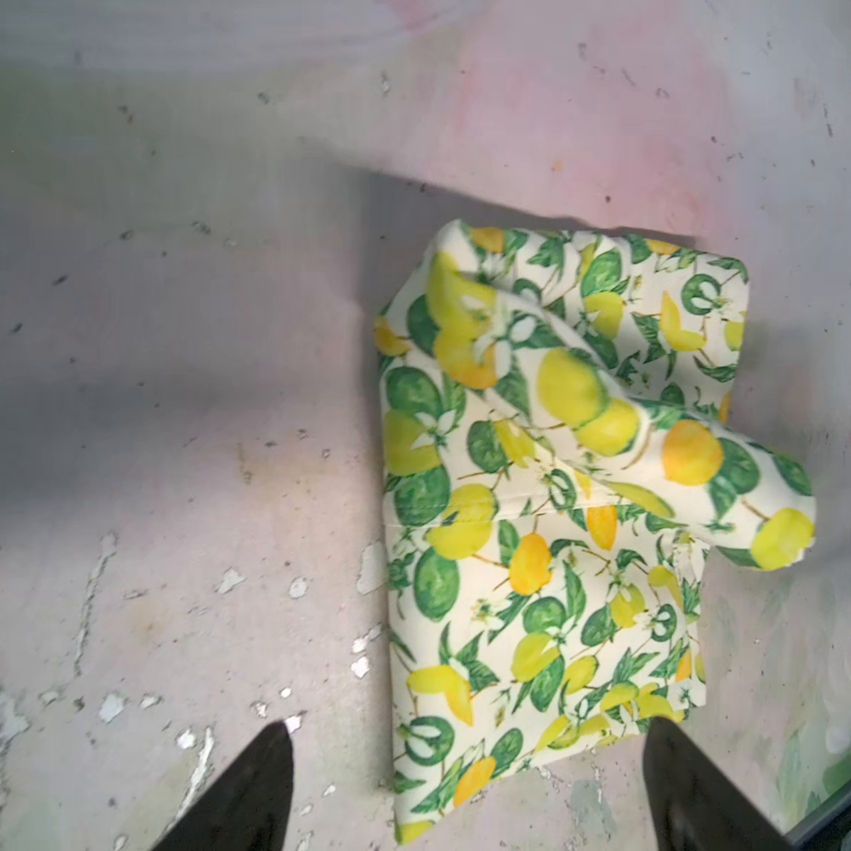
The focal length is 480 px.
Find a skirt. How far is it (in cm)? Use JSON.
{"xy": [540, 515], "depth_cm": 20.0}
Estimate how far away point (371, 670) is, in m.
0.19
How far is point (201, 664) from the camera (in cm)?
16.3
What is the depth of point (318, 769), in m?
0.18
